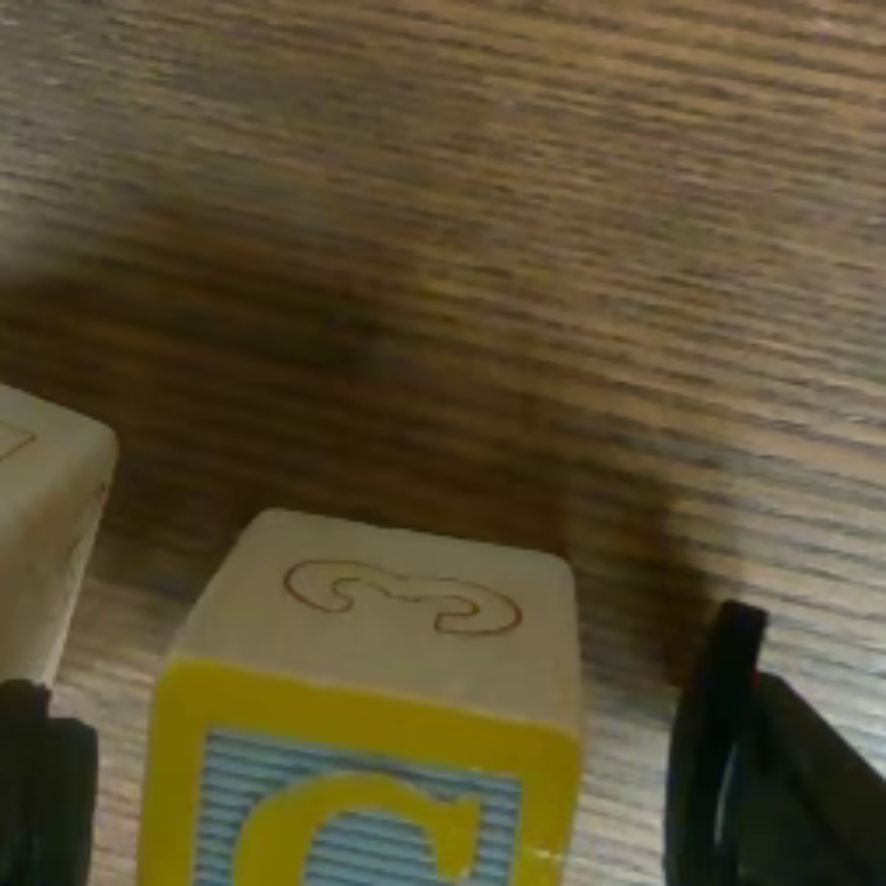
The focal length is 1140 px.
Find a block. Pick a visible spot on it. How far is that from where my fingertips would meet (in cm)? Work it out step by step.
Where the fingertips would meet: pixel (314, 751), depth ≈ 9.5 cm
Block: pixel (369, 691), depth ≈ 7.6 cm
Ahead = object depth - fingertip depth = 7.6 - 9.5 = -1.9 cm
Right of the fingertips ≈ 0.4 cm
Down from the fingertips ≈ -1.1 cm
Straight-line distance = √(ahead² + right² + down²) = √((-1.9)² + 0.4² + (-1.1)²) = 2.2 cm
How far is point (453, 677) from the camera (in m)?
0.079
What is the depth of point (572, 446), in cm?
10.0
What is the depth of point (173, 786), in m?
0.078
